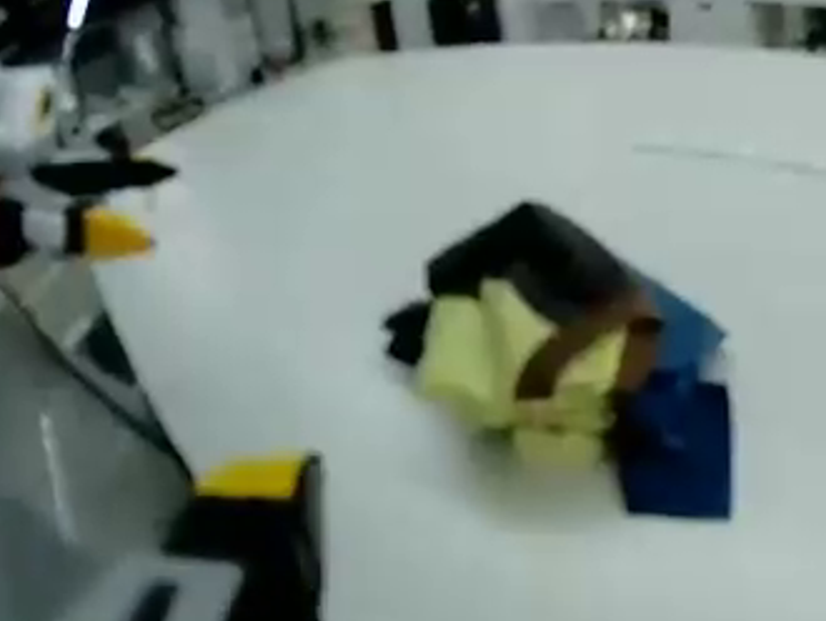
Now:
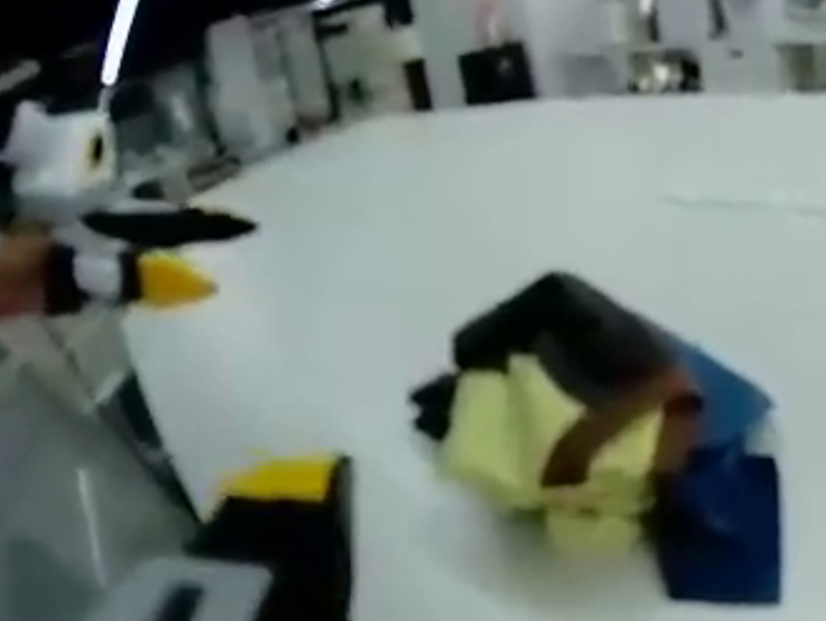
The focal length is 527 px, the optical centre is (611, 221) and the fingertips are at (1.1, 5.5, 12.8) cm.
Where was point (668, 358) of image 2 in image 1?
[634, 284]
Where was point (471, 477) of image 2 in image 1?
[445, 394]
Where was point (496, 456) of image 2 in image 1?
[470, 374]
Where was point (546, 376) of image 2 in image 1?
[519, 300]
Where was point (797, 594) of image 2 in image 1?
[746, 512]
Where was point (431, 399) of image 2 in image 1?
[404, 325]
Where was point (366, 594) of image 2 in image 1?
[338, 523]
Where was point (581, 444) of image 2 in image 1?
[550, 361]
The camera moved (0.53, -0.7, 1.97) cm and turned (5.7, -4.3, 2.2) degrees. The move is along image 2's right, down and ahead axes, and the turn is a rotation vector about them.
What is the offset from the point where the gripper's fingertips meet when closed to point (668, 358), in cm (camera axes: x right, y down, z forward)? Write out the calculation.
In image 1: (634, 284)
Lens distortion: too large to triangulate
Estimated depth ≈ 23.4 cm
Right of the camera = (x − centre x) × depth ÷ focal length = (668 − 611) × 23.4 ÷ 527 = 2.5 cm
Down from the camera = (y − centre y) × depth ÷ focal length = (358 − 221) × 23.4 ÷ 527 = 6.1 cm
Offset = (right, down, depth) − fingertips = (2.5, 6.1, 23.4) − (1.1, 5.5, 12.8) = (1.4, 0.6, 10.6) cm
Would closing now pinch that exact spot? no
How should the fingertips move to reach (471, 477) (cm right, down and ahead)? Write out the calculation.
In image 1: (445, 394)
Lens distortion: too large to triangulate
Estimated depth ≈ 22.2 cm
Right of the camera ≈ -6.6 cm
Down from the camera ≈ 12.0 cm
Offset = (right, down, depth) − fingertips = (-6.6, 12.0, 22.2) − (1.1, 5.5, 12.8) = (-7.7, 6.5, 9.4) cm
Would closing now pinch that exact spot? no
